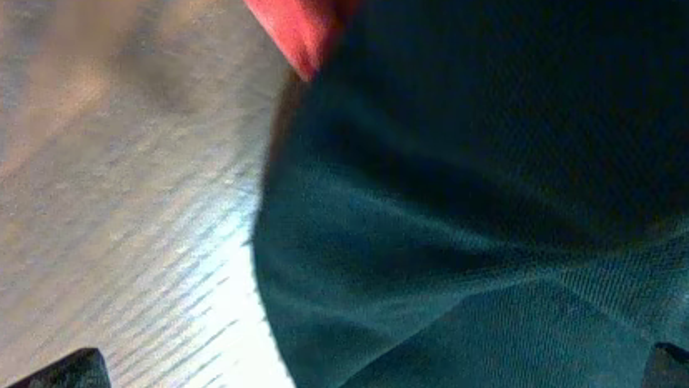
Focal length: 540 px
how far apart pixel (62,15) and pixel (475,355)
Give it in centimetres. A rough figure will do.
About 14 centimetres
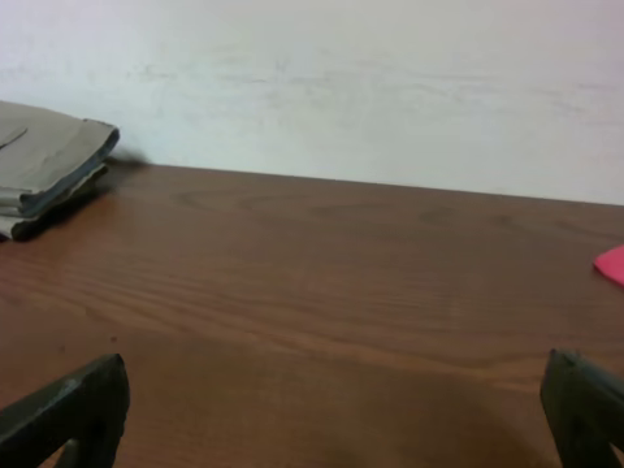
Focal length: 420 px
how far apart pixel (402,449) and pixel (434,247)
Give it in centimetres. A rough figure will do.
About 25 centimetres
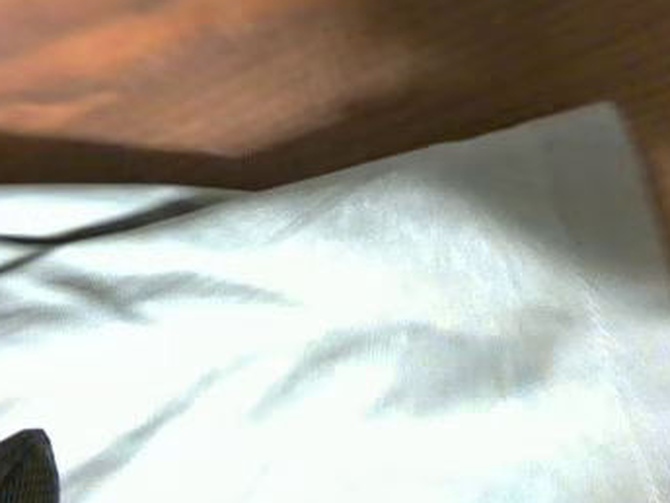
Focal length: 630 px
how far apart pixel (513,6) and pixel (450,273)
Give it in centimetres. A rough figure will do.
About 8 centimetres
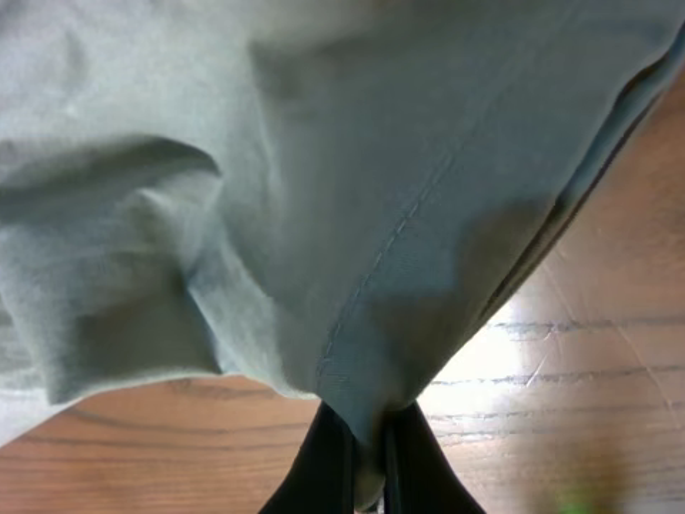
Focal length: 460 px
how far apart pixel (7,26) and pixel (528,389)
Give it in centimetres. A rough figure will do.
About 23 centimetres
